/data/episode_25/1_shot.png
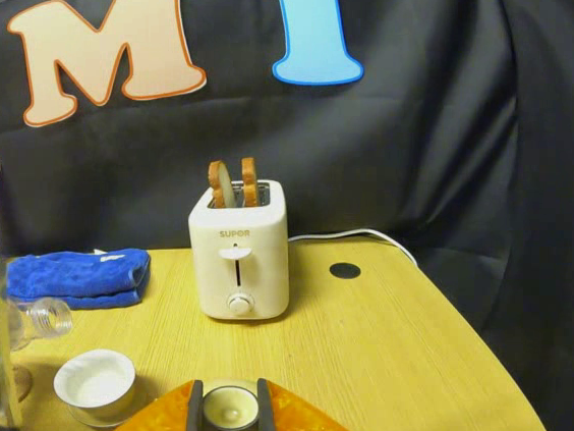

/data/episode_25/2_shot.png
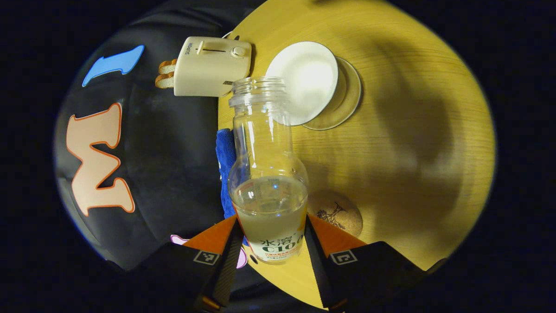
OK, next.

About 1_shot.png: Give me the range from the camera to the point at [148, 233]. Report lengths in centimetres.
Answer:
Roughly 66.7 cm
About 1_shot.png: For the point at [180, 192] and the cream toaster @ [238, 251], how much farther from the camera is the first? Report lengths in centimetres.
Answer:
Roughly 25.9 cm
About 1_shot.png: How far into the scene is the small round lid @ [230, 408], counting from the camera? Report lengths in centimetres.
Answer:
Roughly 11.6 cm
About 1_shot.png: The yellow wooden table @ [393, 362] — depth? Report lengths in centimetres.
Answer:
Roughly 33.4 cm
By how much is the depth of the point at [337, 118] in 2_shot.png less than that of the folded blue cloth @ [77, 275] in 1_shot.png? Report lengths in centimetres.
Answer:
37.2 cm
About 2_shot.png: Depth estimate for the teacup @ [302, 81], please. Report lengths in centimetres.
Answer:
Roughly 13.0 cm
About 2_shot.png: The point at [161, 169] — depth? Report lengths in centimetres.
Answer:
Roughly 33.5 cm
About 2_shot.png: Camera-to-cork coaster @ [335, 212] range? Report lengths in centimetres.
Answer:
Roughly 14.6 cm
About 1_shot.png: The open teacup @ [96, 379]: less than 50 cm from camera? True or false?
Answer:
True
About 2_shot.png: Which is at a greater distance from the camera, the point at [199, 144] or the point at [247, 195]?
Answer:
The point at [199, 144]
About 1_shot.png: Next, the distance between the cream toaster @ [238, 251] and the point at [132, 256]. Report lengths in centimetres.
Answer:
Roughly 33.4 cm
